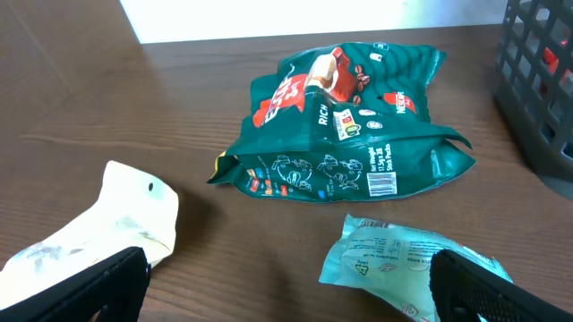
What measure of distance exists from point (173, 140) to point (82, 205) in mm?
127

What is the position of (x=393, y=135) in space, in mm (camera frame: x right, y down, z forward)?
(82, -20, 226)

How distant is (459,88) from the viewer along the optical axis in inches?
15.13

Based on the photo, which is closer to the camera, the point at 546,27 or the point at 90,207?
the point at 546,27

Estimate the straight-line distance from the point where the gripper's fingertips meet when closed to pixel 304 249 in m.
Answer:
0.161

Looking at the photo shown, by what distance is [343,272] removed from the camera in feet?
0.632

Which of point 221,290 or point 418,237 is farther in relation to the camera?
point 221,290

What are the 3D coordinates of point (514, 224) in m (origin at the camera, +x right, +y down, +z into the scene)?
(0.189, 0.052, 0.240)

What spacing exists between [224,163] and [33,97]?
1.382 feet

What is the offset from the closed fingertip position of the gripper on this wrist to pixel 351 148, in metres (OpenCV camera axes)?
(0.051, -0.044, 0.135)

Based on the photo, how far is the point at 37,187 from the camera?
0.360m

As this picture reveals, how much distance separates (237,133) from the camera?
38.0 centimetres

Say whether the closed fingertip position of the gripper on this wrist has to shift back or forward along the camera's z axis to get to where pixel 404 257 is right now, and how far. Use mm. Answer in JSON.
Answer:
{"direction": "forward", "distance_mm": 91}

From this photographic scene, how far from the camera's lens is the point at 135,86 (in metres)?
0.524

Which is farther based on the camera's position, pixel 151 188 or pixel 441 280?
pixel 151 188

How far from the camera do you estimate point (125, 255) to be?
8.6 cm

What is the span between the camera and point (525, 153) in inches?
11.46

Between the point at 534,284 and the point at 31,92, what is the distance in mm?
680

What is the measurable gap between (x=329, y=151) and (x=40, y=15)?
550 millimetres

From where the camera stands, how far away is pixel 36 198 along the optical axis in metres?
0.346

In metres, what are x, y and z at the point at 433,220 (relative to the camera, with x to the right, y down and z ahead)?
(0.127, 0.052, 0.253)

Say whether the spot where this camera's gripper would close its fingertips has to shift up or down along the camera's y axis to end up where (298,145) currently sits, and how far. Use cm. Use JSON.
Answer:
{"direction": "up", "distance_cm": 4.7}

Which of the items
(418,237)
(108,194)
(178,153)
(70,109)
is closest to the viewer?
(418,237)

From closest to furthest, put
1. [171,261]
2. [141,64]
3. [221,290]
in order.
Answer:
[221,290]
[171,261]
[141,64]

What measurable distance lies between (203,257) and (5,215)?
262 mm

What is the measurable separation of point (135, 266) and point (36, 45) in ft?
1.877

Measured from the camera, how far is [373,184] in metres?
0.251
